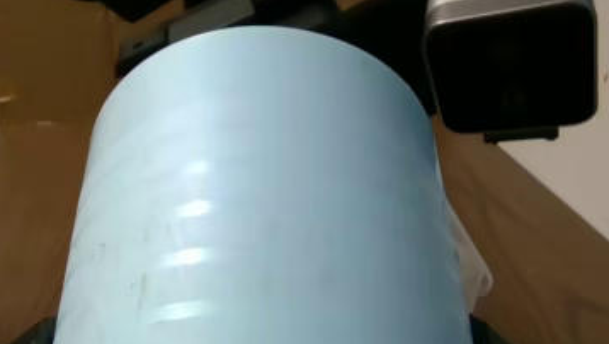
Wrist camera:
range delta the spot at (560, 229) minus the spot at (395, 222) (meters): 0.588
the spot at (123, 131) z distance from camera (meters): 0.093
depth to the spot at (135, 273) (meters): 0.075
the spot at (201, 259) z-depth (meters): 0.073
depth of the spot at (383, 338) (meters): 0.072
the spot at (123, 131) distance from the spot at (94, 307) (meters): 0.031
